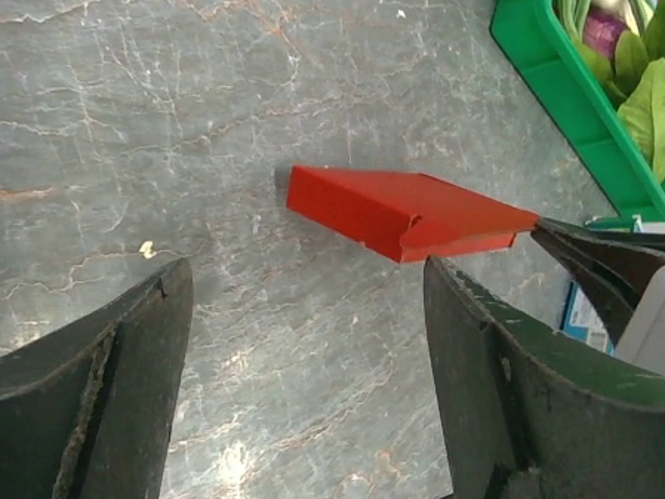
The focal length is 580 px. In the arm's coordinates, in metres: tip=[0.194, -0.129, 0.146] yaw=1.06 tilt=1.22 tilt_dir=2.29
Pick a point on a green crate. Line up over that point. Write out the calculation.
Green crate: at (530, 34)
Spot straight below the gripper: (87, 297)
Error right in the image ≈ 0.359 m
Error up in the image ≈ 0.239 m
Image right, in the arm's axes = (cos(yaw), sin(yaw)) = (cos(1.06), sin(1.06)) = (0.489, 0.872)
Image up, in the arm's axes = (-sin(yaw), cos(yaw)) = (-0.872, 0.489)
Move = error right × image right + error up × image up = 0.359 × (0.489, 0.872) + 0.239 × (-0.872, 0.489) = (-0.033, 0.430) m
Goal = tip + move = (0.194, -0.129) + (-0.033, 0.430) = (0.161, 0.301) m
Length of the move = √((-0.033)² + 0.430²) = 0.431 m
Lined up already (within 0.02 m)? 0.431 ≥ 0.02, so no
